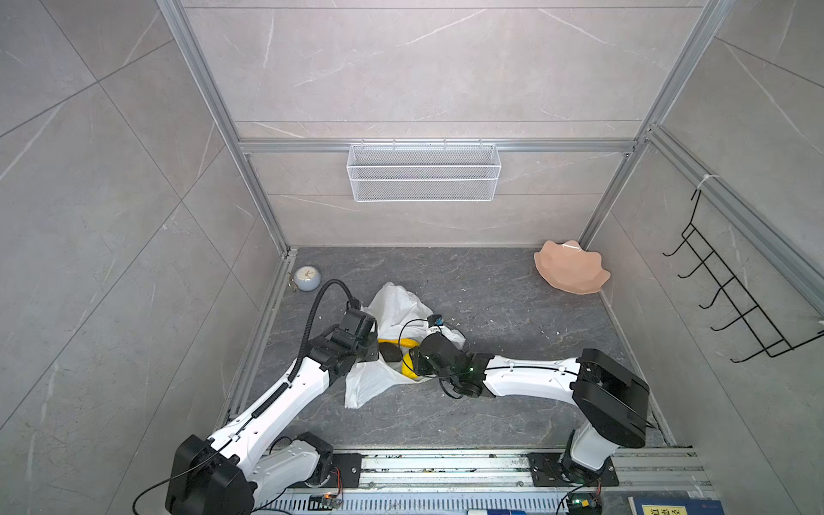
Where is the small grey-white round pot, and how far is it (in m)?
(305, 277), 1.081 m
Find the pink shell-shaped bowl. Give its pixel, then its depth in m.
(572, 269), 1.141 m
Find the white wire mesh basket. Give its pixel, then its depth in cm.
(475, 176), 89.6 cm
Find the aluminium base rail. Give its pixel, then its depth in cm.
(407, 471), 76.1 cm
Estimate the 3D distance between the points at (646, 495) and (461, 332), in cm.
57.0
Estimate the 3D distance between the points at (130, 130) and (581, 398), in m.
0.93
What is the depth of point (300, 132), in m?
0.91
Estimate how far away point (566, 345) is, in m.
0.97
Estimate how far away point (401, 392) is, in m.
0.87
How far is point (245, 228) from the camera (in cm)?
103.9
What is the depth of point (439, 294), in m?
1.09
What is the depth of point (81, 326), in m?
0.52
